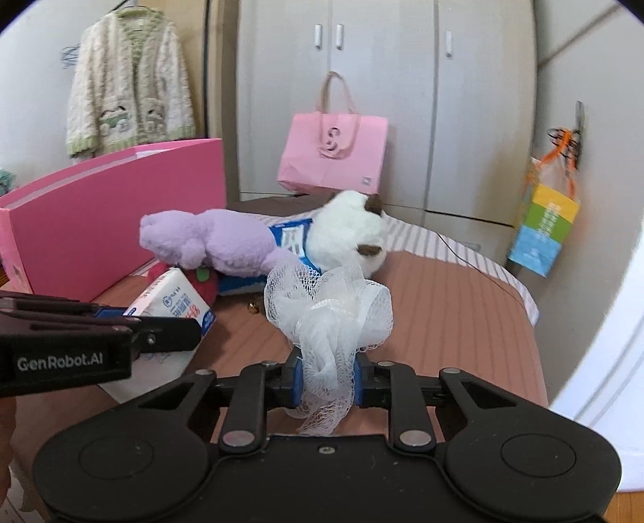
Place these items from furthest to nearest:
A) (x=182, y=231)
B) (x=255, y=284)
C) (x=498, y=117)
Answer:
(x=498, y=117), (x=255, y=284), (x=182, y=231)

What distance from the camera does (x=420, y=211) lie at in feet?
2.72

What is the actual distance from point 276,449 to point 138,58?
3.777ft

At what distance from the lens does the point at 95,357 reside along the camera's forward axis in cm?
7.3

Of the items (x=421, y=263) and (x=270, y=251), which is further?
(x=421, y=263)

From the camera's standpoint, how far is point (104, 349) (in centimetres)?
7.7

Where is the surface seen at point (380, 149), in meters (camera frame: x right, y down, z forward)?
(0.135, -0.326, 0.674)

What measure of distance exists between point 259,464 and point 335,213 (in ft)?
0.57

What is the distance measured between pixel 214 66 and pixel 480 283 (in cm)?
113.8

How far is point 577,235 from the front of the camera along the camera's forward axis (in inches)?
15.43

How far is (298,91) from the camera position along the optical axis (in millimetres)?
747

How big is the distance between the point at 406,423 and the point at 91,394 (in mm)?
158

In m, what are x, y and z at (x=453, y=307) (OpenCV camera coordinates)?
(0.090, 0.017, 0.198)

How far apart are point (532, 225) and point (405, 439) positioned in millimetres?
536

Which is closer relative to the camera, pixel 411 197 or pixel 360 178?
pixel 360 178

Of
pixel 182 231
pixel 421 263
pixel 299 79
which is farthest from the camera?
pixel 299 79

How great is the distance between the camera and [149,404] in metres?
0.07

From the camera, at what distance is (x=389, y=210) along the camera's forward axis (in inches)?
33.56

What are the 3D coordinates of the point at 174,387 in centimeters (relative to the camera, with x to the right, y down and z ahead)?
(-4.5, 3.1, 7.7)

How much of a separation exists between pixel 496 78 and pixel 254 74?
0.71 m

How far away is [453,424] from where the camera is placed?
69mm

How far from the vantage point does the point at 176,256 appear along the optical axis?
6.01 inches

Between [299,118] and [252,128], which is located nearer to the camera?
[299,118]
